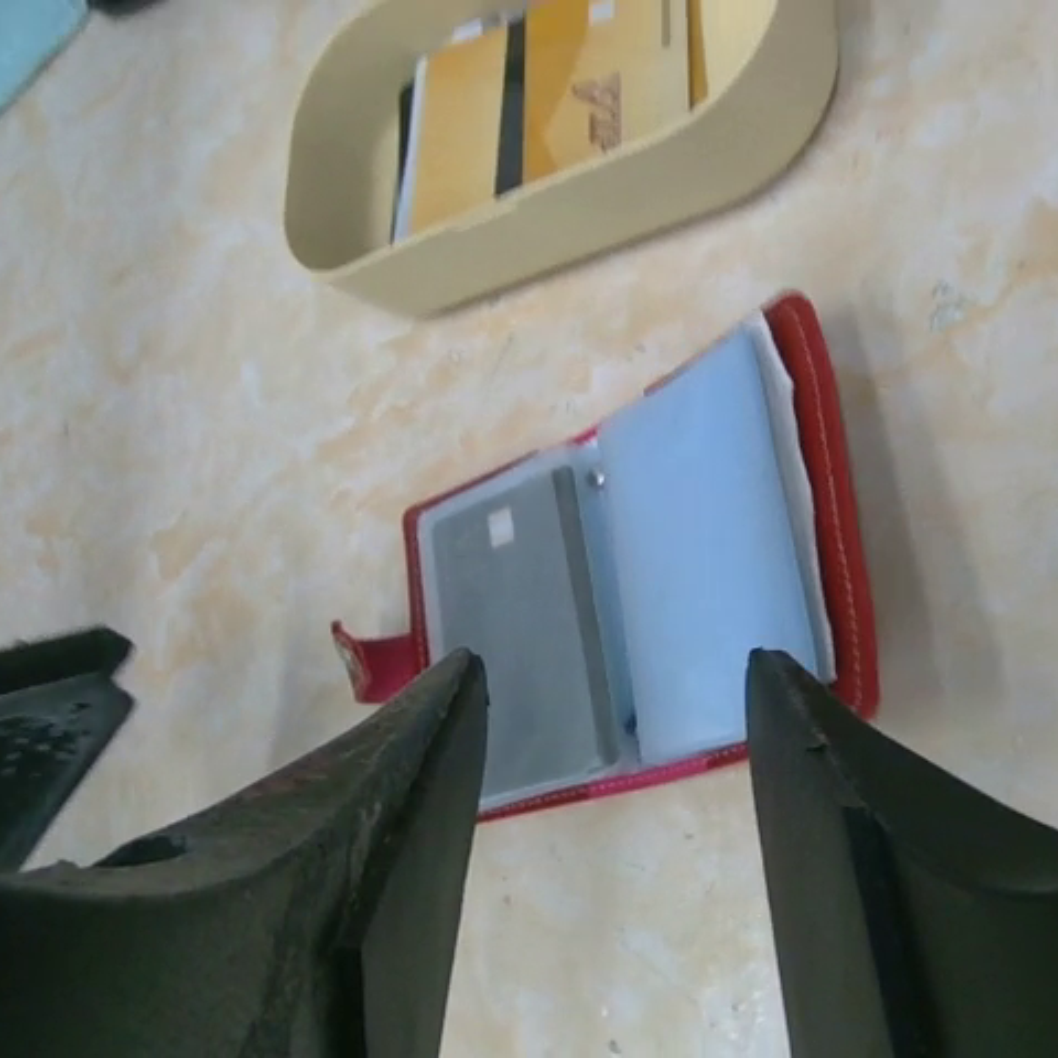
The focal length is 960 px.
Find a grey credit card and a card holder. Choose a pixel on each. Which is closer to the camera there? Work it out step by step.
Grey credit card: at (505, 541), depth ≈ 27.9 cm
Card holder: at (649, 549), depth ≈ 24.7 cm
Compare the depths: 24.7 < 27.9
Closer: card holder
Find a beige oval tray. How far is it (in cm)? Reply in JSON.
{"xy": [765, 49], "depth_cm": 22.4}
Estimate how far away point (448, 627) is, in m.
0.286
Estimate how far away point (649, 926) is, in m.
0.244
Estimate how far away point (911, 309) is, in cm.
23.5
